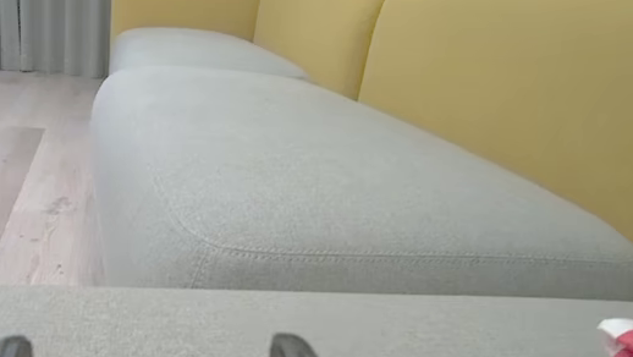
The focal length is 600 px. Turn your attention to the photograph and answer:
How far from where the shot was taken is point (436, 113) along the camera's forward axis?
1.316 meters

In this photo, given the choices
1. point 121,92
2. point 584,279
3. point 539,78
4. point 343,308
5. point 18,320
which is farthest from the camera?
point 121,92

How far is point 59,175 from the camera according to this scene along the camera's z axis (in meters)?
1.657

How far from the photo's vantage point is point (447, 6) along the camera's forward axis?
4.472 feet

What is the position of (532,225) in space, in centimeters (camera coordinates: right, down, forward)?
(22.1, 5.5, 71.1)

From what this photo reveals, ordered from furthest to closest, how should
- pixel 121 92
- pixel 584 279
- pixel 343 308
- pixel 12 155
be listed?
1. pixel 12 155
2. pixel 121 92
3. pixel 584 279
4. pixel 343 308

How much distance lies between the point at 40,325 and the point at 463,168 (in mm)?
696

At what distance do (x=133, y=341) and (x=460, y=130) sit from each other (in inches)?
40.37

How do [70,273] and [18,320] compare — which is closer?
[18,320]

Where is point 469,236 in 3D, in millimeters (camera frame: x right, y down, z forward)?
(150, 62, 661)

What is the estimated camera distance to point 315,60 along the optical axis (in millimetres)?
1929

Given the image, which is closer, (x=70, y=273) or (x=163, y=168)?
(x=163, y=168)

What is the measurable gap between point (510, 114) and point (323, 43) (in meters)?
0.889

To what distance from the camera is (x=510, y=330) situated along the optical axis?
375 millimetres

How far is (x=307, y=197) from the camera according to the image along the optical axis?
0.646 m

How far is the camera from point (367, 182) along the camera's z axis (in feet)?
2.326

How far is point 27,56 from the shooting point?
3.245 meters

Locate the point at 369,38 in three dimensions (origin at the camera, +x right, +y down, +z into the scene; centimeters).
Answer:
(11.9, -34.1, 168.8)

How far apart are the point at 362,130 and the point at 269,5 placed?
66.93 inches

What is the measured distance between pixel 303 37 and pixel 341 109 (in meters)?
0.946

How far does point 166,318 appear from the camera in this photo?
303 millimetres

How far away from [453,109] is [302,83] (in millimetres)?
381

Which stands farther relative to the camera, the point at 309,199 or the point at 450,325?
the point at 309,199
